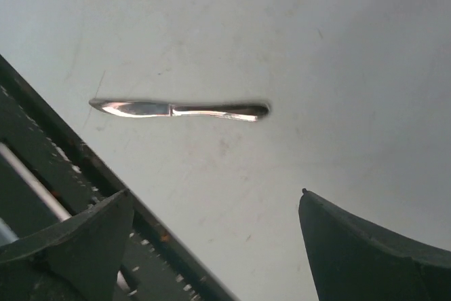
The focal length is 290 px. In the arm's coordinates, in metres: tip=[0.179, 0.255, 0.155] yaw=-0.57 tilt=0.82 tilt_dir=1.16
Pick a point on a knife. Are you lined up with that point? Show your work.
Knife: at (248, 111)
Spot straight below the gripper: (241, 168)
Error right in the picture: about 0.008 m
Error up in the picture: about 0.055 m
Picture right, in the arm's axes = (cos(yaw), sin(yaw)) = (cos(-0.57), sin(-0.57)) = (0.842, -0.540)
Picture up, in the arm's axes = (-sin(yaw), cos(yaw)) = (0.540, 0.842)
Move = error right * picture right + error up * picture up = 0.008 * (0.842, -0.540) + 0.055 * (0.540, 0.842) = (0.036, 0.042) m
New position = tip + move = (0.179, 0.255) + (0.036, 0.042) = (0.215, 0.297) m
Distance to move = sqrt(0.036^2 + 0.042^2) = 0.055 m
Lined up (within 0.02 m)? 0.055 >= 0.02, so no
